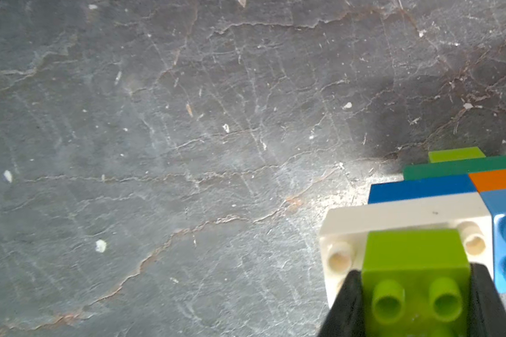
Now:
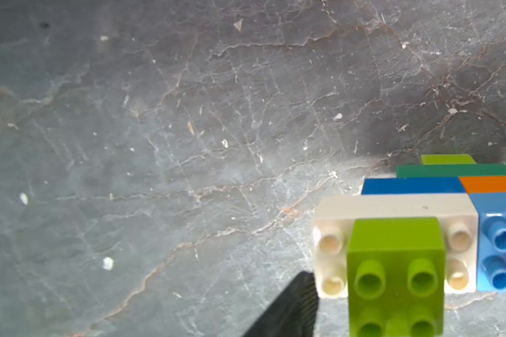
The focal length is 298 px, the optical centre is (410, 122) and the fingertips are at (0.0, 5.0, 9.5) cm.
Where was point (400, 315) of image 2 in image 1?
out of view
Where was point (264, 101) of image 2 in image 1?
[270, 86]
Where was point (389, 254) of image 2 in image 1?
[408, 273]
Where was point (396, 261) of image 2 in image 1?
[415, 282]
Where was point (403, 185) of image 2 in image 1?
[413, 189]
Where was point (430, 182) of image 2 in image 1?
[440, 182]
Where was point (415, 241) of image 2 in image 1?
[434, 258]
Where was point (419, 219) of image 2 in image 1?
[435, 230]
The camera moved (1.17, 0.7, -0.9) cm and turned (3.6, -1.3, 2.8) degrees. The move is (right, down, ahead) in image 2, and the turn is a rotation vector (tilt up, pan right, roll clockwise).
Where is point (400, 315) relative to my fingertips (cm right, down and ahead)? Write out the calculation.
In image 1: out of view, so can't triangulate
Depth by eye ~ 9.5 cm
Right of the camera ~ -0.3 cm
Down from the camera ~ 5.8 cm
From the fingertips = (right, down, depth) - fingertips = (-0.3, 5.8, 9.5) - (0.0, 5.0, 9.5) = (-0.3, 0.8, 0.0) cm
Is that point where the fingertips would close? yes
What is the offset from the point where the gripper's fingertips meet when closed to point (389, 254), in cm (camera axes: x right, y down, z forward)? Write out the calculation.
In image 1: (408, 273)
Lens distortion: small
With the camera's turn undone = (408, 273) rotated by (-3.6, 1.3, -2.8) degrees = (423, 297)
Shift in y = 297 - 254 = 43 px
Pixels from centre = 297 - 122 = 175 px
Depth = (focal length * move down - pixels from centre * move ahead) / shift = (298 * 0.7 - 175 * (-0.9)) / 43 = (208.6 - (-157.5)) / 43 = 366.1 / 43 = 8.5 cm
Right of the camera ~ -0.6 cm
Down from the camera ~ 3.5 cm
From the fingertips = (right, down, depth) - fingertips = (-0.6, 3.5, 8.5) - (0.0, 5.0, 9.5) = (-0.6, -1.5, -1.0) cm
Is that point where the fingertips would close? maybe
